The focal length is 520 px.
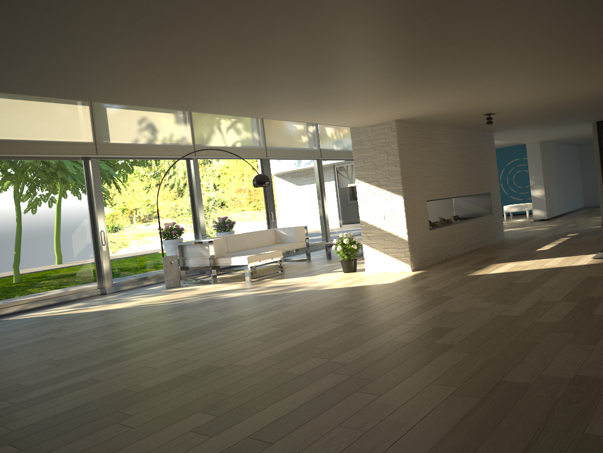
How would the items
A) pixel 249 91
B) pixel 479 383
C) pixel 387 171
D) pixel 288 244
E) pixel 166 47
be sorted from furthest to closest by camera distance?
pixel 288 244 → pixel 387 171 → pixel 249 91 → pixel 166 47 → pixel 479 383

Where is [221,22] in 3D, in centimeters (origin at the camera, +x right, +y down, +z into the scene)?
(-41, -101, 268)

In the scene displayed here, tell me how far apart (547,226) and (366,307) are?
7.94 meters

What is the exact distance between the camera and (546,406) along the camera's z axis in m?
2.24

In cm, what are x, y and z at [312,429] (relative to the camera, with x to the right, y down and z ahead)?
(5, 91, 226)

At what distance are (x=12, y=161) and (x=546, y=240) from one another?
26.7 ft

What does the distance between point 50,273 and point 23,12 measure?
5816 millimetres

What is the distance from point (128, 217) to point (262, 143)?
11.2 ft

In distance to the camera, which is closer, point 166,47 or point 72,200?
point 166,47

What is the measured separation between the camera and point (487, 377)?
2.66 meters

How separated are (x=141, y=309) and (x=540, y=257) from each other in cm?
502

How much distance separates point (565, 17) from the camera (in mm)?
3242

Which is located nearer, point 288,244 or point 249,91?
point 249,91

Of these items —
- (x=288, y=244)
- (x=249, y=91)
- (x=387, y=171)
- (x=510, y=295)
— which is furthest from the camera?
(x=288, y=244)

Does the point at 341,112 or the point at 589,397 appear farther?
the point at 341,112

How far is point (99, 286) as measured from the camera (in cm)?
792

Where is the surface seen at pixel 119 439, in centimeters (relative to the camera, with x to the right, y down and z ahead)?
(-83, 100, 239)

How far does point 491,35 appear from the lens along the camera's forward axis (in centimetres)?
344

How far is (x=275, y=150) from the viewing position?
10.9 metres

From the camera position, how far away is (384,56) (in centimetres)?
368

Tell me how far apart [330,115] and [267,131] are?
513 cm

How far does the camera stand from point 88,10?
236 centimetres

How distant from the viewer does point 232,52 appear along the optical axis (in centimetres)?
320
